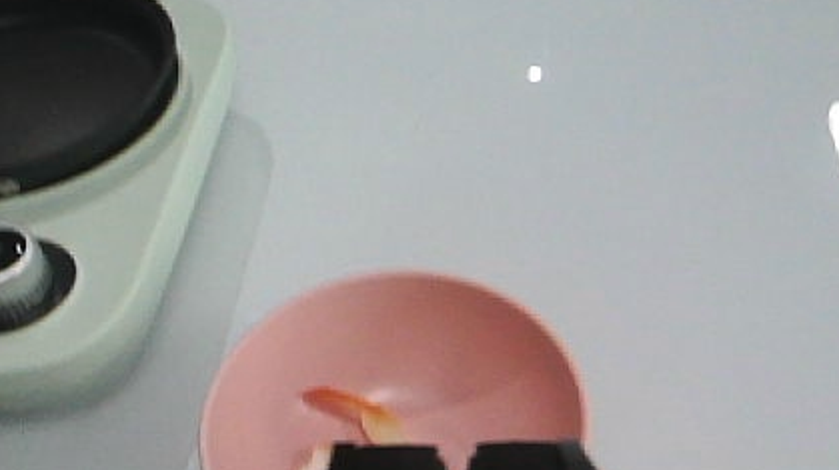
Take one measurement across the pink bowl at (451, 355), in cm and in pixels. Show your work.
Real span ≈ 13.3 cm
Opposite edges: (203, 461), (548, 332)
Span in pixels = √((548 − 203)² + (461 − 332)²) = 368 px
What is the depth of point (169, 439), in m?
0.409
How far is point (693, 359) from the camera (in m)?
0.432
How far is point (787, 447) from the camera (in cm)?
40.1
